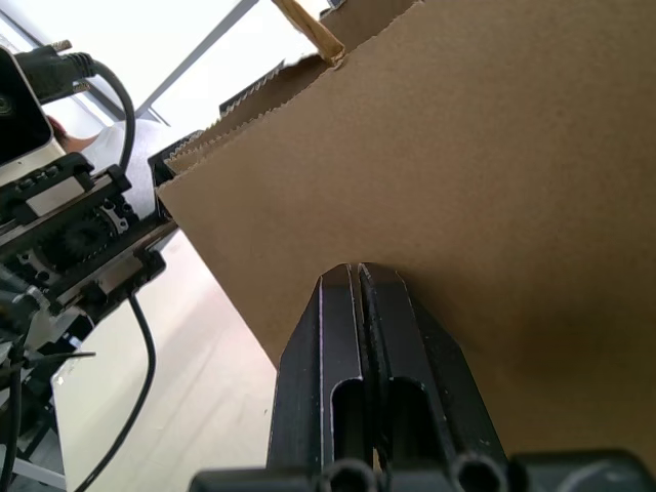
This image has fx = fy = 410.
- does the camera sit more than 13 cm from pixel (637, 272)
Reply YES or NO.
= NO
- Verify: pixel (601, 82) has smaller depth from the camera than pixel (282, 301). Reply YES or NO.
= YES
- What distance is pixel (441, 178) from the camera at (cm)? Number only.
= 8.6
- Along the viewing direction, how far away is pixel (508, 375) (cm)? Number only.
= 9.0
- how far pixel (601, 82) from pixel (65, 304)
In cm, please. Number only.
= 17.2
- Could you work out the distance between pixel (433, 272) and pixel (441, 178) (cm)? Number only.
= 2.1
- For this image, determine the depth of pixel (433, 272). In cm, please. Number only.
= 9.2
- Depth reading at pixel (65, 304) (cm)? Number only.
= 14.9
